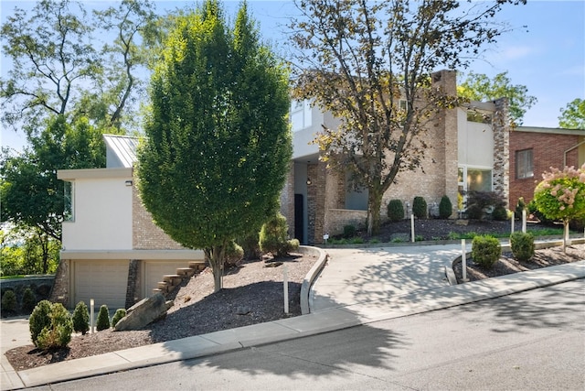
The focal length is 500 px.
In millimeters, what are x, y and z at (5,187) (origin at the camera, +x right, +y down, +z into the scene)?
(-14277, -409, 24828)

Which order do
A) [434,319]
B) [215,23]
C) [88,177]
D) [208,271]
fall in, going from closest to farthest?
[434,319] < [215,23] < [208,271] < [88,177]

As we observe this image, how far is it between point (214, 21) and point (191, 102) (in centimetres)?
215

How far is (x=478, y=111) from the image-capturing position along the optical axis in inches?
998

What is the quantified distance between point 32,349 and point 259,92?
6980 mm

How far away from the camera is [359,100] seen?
18.7 metres

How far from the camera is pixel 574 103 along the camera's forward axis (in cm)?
4303

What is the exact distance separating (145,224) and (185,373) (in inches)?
541

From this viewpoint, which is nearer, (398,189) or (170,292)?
(170,292)

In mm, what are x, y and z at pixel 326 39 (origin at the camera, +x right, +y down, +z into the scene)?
(1272, -5765, 18547)

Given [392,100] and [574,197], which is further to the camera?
[392,100]

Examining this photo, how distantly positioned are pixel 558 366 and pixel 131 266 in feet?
54.9

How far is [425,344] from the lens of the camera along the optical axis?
7.09m

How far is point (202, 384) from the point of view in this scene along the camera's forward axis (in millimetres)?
6133

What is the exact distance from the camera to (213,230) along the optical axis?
11492 mm

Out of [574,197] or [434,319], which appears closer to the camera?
[434,319]

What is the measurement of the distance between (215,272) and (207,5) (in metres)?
6.53

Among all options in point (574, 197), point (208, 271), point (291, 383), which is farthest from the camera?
point (208, 271)

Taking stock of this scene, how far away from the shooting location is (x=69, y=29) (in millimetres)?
32094

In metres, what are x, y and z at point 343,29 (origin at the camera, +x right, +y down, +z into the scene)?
(1.84, -6.01, 18.17)

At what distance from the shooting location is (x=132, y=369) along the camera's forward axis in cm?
715

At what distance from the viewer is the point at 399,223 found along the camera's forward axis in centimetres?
2111

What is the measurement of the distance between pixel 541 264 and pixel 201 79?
390 inches
